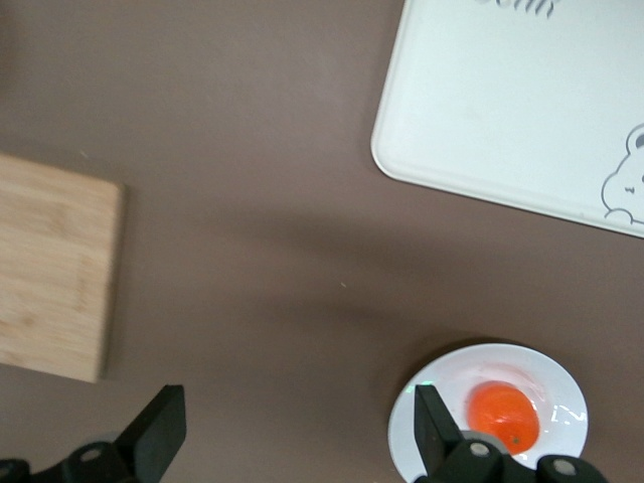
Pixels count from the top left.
Ignoring sideways offset, the plate at (466, 367) is ahead of the fingertips along the gripper's axis by 10.9 inches.
Depth-wise, along the approach, the orange at (501, 412) lies in front of the fingers by 10.1 inches.
Along the gripper's pointing direction, the wooden cutting board at (58, 215) lies ahead of the fingertips by 9.9 inches.
Before approaching the wooden cutting board at (58, 215), the arm must first move 10.7 inches to the left and 2.8 inches up.
The horizontal offset in the image from the tool tip to the orange at (501, 412) is 8.2 inches to the right.
The sideways correction needed to align the end effector with the plate at (466, 367) is 6.8 inches to the right.
